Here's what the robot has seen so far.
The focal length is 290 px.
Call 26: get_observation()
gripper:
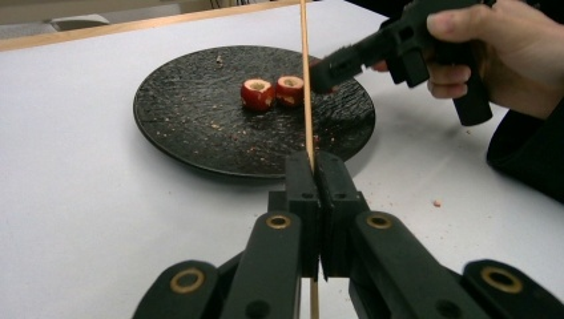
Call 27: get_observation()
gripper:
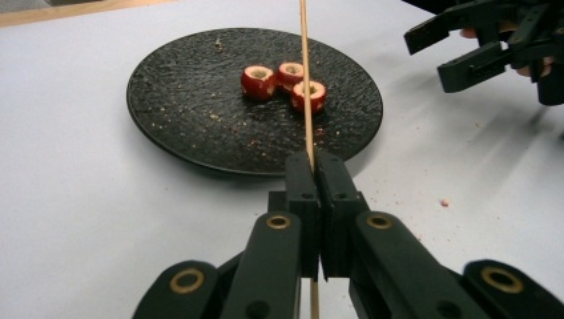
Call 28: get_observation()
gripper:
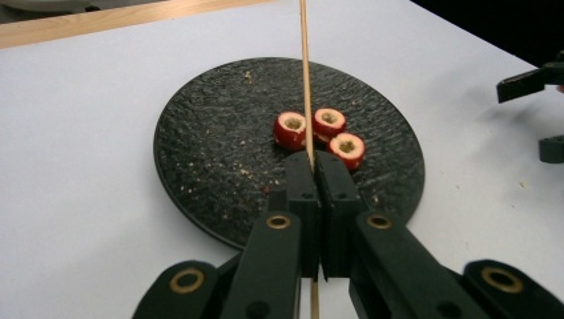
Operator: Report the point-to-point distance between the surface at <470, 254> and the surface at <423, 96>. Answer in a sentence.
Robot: It comes to 18.7 centimeters.
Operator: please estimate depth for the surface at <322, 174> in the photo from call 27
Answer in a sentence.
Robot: The camera is 9.2 centimeters from the surface at <322, 174> in the photo from call 27.
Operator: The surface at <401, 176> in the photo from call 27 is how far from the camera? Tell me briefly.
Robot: Looks like 22.2 centimeters.
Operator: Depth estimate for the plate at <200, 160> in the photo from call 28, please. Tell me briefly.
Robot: 21.0 centimeters.
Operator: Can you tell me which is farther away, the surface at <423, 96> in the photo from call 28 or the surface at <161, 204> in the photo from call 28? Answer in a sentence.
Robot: It's the surface at <423, 96> in the photo from call 28.
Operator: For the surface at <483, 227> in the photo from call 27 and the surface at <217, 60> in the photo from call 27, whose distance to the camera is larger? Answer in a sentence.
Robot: That's the surface at <217, 60> in the photo from call 27.
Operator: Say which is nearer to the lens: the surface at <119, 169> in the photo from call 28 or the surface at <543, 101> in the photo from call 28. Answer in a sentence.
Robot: The surface at <119, 169> in the photo from call 28 sits closer.
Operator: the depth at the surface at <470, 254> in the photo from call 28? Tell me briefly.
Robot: Depth: 20.8 centimeters.
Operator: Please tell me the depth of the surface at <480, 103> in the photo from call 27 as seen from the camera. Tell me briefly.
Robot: Close to 30.6 centimeters.
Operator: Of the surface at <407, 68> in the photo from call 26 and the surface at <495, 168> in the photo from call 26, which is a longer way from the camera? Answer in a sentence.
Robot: The farther one is the surface at <495, 168> in the photo from call 26.
